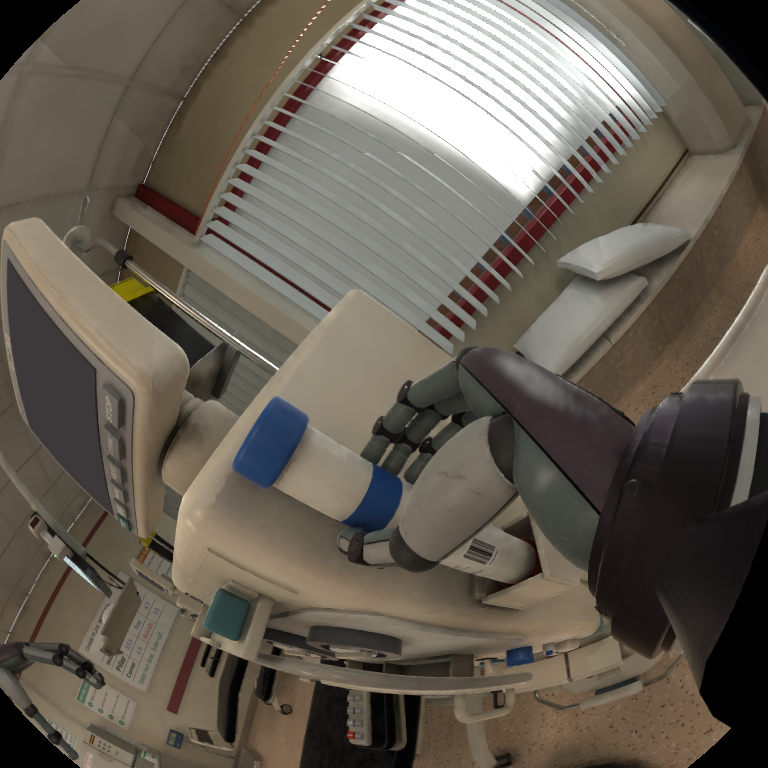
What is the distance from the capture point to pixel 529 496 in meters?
0.063

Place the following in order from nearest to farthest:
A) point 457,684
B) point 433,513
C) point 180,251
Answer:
1. point 433,513
2. point 457,684
3. point 180,251

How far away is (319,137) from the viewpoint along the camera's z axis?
1.005m

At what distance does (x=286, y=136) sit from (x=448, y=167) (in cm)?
78.2

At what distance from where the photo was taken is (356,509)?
0.498 feet

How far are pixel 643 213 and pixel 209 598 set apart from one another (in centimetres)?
202.1

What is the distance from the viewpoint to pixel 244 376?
4.972 ft

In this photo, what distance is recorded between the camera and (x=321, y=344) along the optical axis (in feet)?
1.146

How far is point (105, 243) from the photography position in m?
0.364

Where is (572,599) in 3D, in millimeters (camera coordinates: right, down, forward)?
(265, 303, 276)

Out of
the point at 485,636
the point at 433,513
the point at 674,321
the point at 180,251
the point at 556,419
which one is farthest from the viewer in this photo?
the point at 180,251

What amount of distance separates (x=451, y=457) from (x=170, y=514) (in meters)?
3.993

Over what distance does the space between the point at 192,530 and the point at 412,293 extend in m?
1.231

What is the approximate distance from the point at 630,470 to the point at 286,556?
7.01 inches

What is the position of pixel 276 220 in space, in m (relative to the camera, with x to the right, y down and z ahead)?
(-0.483, -0.735, 1.126)

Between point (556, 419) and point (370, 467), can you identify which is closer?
point (556, 419)

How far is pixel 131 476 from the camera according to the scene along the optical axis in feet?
0.669

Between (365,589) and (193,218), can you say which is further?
(193,218)

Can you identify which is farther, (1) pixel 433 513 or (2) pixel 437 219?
(2) pixel 437 219

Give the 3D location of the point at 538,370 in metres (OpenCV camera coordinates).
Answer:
(0.050, -0.004, 0.087)

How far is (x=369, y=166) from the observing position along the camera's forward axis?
3.521ft

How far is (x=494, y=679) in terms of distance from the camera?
5.78 inches

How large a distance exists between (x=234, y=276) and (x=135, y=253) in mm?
987
